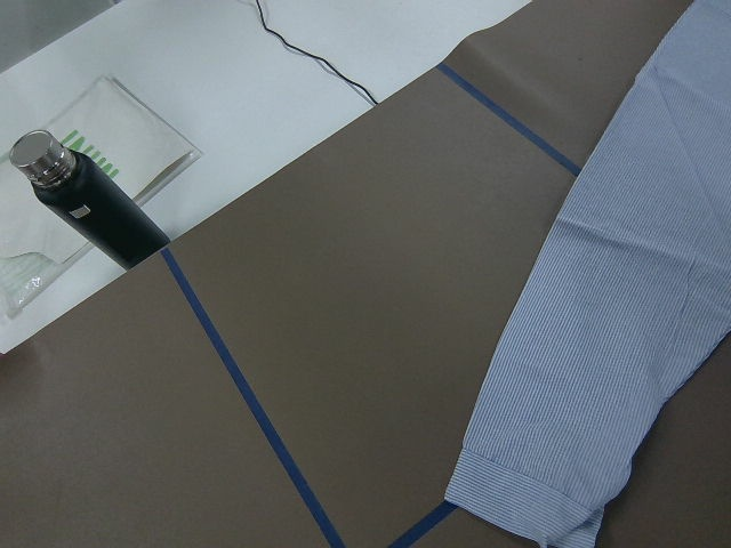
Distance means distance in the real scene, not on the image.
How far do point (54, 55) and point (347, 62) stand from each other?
588mm

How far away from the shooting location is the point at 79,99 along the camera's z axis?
36.05 inches

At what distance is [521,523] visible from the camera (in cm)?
41.4

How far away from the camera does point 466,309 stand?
19.96 inches

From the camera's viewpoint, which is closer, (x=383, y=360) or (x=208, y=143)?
(x=383, y=360)

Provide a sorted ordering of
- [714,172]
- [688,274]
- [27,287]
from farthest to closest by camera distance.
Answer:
[27,287]
[714,172]
[688,274]

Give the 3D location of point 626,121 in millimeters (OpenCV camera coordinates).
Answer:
(279, -167, 569)

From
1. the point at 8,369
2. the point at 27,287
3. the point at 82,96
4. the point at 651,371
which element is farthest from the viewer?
the point at 82,96

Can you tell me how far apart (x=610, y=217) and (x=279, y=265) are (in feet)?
1.112

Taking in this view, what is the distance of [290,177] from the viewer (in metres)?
0.621

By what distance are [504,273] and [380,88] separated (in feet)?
1.385

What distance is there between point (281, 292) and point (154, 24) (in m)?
0.723

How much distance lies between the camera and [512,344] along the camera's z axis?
1.587 ft

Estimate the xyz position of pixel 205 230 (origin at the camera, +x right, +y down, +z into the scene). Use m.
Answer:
(-0.184, -0.054, 0.607)

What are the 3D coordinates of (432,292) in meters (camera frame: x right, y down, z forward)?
(0.065, 0.015, 0.522)

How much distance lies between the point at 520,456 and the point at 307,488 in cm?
18.2

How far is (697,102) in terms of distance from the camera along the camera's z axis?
565mm

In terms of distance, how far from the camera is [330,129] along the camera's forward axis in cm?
78.9

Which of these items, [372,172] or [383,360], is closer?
[383,360]

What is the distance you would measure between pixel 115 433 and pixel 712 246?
59.1 centimetres

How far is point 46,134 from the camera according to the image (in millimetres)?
557

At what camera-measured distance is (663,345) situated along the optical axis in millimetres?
458

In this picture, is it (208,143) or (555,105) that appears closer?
(555,105)
